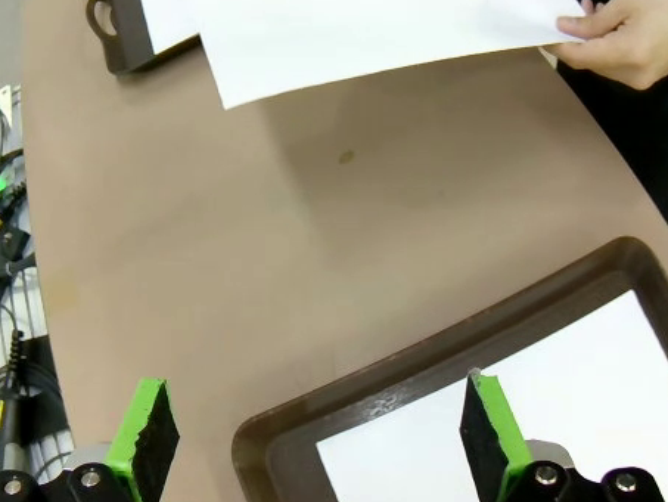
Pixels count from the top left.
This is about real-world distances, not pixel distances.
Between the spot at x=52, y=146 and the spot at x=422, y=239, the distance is 45.9 cm.
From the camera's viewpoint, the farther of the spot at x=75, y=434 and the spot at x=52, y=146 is the spot at x=52, y=146.
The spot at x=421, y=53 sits 35.5 cm from the camera.
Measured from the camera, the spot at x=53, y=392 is 60.9 cm away.
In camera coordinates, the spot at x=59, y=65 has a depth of 63.6 cm.
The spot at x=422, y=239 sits 46.8 cm from the camera.
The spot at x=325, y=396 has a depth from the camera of 41.7 cm.
